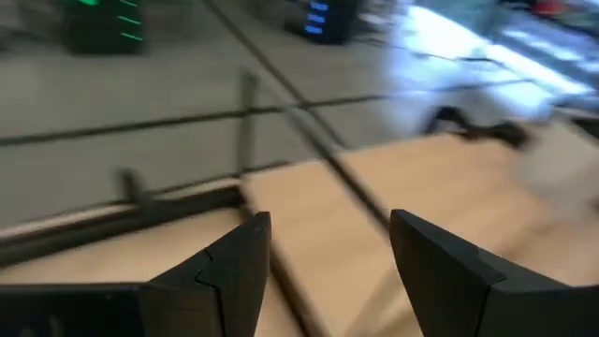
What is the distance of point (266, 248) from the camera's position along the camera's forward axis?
0.307ft

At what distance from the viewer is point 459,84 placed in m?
3.351

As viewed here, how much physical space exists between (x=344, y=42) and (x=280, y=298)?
11.807 ft

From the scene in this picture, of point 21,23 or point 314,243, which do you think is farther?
point 21,23

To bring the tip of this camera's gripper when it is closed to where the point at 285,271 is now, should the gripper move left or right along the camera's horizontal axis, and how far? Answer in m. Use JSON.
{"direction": "left", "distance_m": 0.025}

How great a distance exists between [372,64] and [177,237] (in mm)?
3303

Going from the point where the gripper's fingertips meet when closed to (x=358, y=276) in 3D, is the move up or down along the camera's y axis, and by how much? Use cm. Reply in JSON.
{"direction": "down", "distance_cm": 7.9}

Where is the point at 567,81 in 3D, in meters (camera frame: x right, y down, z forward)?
(3.053, -1.032, 3.454)

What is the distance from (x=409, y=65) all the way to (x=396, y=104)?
1.103m

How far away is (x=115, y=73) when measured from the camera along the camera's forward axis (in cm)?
203.1

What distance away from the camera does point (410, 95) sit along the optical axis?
9.389 feet

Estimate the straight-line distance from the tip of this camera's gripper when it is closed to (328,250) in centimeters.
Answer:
19.8

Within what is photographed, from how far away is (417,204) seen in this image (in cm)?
37.7

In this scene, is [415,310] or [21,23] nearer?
[415,310]

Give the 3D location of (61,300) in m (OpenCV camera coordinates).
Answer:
(-0.029, 0.015, 0.036)

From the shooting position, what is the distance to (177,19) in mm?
2986

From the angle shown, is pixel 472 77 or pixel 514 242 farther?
pixel 472 77

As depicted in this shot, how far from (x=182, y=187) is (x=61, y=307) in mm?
343

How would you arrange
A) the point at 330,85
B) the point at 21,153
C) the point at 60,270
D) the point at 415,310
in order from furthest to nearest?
the point at 330,85, the point at 21,153, the point at 60,270, the point at 415,310

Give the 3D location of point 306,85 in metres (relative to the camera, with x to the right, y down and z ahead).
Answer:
(0.034, -0.714, 2.524)

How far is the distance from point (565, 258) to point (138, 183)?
1.868ft

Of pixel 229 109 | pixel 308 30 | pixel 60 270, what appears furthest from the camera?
pixel 308 30

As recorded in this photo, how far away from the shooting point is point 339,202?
0.351 meters

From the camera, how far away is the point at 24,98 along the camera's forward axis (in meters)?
1.656

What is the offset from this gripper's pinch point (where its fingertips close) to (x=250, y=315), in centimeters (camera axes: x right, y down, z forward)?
(-2.4, 1.9, -2.9)

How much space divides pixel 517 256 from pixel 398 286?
24.0cm

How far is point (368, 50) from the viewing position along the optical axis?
139.13 inches
